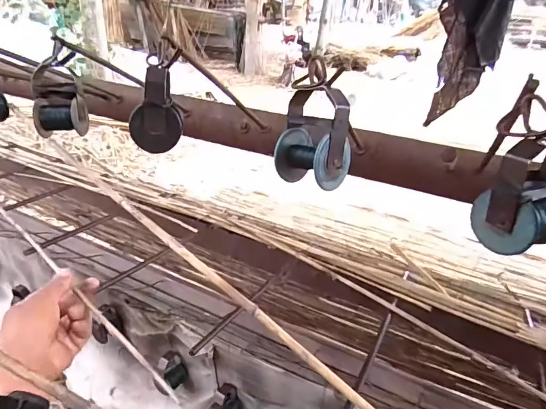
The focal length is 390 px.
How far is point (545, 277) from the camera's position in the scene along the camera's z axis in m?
2.297

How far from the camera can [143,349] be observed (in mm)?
804

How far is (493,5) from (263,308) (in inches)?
68.65

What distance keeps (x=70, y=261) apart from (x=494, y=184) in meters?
0.800

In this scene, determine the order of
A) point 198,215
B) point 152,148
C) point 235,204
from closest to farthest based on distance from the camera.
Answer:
point 152,148 → point 198,215 → point 235,204

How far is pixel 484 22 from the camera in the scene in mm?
1842

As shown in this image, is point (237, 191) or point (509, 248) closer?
point (509, 248)

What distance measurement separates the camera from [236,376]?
677 millimetres

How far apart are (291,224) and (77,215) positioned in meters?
1.511

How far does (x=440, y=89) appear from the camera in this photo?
212.3cm

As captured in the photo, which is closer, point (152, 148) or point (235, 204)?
point (152, 148)

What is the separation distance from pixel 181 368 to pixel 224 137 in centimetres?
46.3

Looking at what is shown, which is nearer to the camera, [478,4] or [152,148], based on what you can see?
[152,148]

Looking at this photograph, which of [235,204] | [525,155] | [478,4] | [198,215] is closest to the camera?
[525,155]

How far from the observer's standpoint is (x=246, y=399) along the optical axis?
0.706 meters

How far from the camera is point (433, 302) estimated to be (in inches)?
20.05

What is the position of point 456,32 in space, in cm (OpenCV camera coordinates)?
(89.8, -84.5, 195.5)

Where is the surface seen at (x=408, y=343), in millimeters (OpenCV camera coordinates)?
(268, 276, 783)

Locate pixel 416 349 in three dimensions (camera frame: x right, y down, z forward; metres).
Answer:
(0.280, 0.285, 0.777)

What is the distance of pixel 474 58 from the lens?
1968mm

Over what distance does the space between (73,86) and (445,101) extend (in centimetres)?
214.8

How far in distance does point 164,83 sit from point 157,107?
0.023 metres

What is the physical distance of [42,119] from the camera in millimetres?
430
